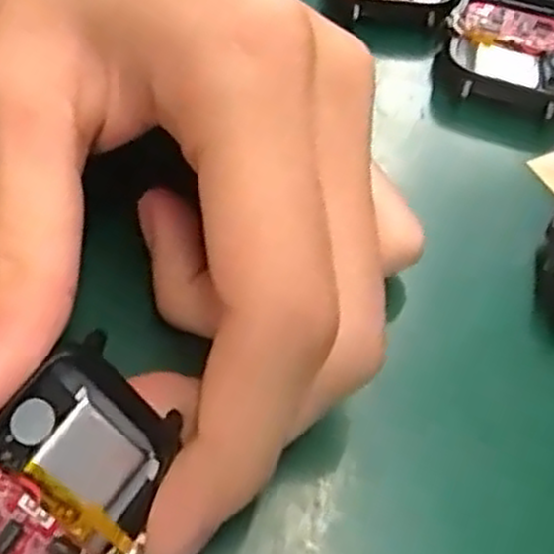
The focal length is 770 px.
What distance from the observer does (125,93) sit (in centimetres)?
13.4

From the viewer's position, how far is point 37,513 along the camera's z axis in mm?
132

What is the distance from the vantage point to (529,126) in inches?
8.33

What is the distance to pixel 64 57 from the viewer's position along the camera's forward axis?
0.458 ft

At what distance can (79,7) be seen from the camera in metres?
0.14

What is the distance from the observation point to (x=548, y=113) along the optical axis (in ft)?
0.68

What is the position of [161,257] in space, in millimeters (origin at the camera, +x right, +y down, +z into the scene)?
(-25, -5, 163)

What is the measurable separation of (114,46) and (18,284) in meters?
0.05

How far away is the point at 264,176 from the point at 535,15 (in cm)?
14.2

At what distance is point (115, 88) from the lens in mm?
137

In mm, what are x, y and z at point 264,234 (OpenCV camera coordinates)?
(-2, -7, 123)

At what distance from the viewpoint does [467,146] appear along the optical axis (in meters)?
0.22

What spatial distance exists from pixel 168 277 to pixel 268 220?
0.05 meters

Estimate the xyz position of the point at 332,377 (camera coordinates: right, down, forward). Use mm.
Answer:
(9, 16, 138)

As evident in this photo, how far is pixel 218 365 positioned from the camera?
126 millimetres
